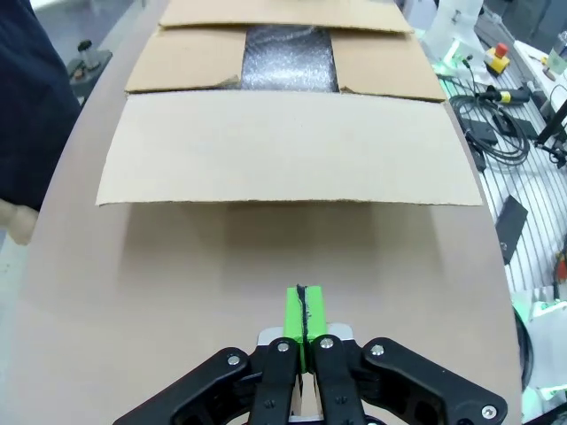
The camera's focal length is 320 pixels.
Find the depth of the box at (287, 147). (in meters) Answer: It's about 0.265 m away.
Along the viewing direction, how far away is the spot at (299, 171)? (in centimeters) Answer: The depth is 25.3 cm.
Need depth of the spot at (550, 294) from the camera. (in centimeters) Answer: Its depth is about 43.4 cm.
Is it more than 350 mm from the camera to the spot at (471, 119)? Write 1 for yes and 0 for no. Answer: 1
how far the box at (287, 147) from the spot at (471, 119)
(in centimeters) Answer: Estimated: 60.5 cm.
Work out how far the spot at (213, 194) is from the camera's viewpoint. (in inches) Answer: It's roughly 9.4 in from the lens.
